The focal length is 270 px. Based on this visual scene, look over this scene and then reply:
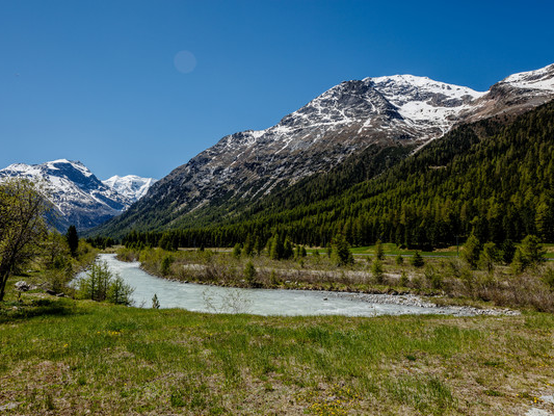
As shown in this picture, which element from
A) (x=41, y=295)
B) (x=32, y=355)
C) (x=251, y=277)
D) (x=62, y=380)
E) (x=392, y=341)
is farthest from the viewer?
(x=251, y=277)

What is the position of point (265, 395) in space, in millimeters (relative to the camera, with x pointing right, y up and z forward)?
(-421, -6603, 9513)

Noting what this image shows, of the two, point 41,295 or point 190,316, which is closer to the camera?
point 190,316

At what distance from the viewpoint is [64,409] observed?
8.00 meters

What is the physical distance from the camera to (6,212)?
20045mm

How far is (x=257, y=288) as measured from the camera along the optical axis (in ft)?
202

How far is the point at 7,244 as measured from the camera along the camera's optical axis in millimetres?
19997

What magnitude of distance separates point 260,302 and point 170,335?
101 ft

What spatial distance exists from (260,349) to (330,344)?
3.87 metres

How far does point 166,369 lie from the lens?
1126 cm

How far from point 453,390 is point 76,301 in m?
36.2

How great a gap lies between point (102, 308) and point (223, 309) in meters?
15.8

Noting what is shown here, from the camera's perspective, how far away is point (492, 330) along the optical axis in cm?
1839

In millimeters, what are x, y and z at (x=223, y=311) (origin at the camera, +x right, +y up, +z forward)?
(-7308, -14207, 36814)

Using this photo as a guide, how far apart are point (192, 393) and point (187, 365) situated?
8.34ft

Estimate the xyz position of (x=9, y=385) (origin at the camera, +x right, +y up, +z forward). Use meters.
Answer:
(-9.35, -6.22, 9.11)

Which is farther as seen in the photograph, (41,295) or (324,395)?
(41,295)

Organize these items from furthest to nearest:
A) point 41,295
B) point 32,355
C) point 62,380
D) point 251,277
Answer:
point 251,277 → point 41,295 → point 32,355 → point 62,380

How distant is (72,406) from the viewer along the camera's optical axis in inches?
322

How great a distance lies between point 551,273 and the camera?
1592 inches

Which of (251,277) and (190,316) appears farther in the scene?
(251,277)

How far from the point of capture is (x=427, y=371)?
1165 cm

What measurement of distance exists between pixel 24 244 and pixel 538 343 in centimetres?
3498
